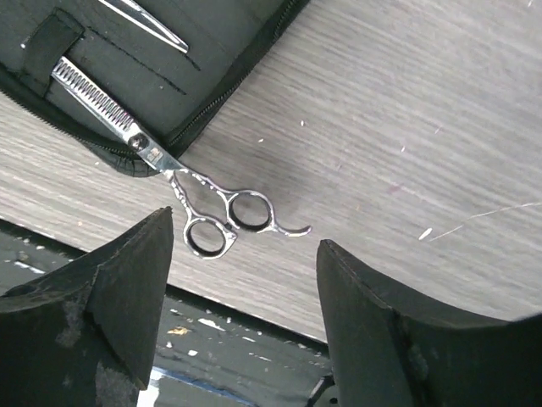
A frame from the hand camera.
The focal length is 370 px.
Question: Would moving the gripper 20 centimeters in its pointing direction leave it still before the case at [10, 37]? Answer yes or no.
Answer: no

Question: The scissors at [68, 75] sit on which side of the fingers, left or right?
Answer: left

Question: Would you need to slide right to line up with the case? Answer yes or no.
Answer: no

Question: Along the approach direction, how far is the scissors at [68, 75] past the fingertips? (in centimetres)
Answer: 8.1 centimeters

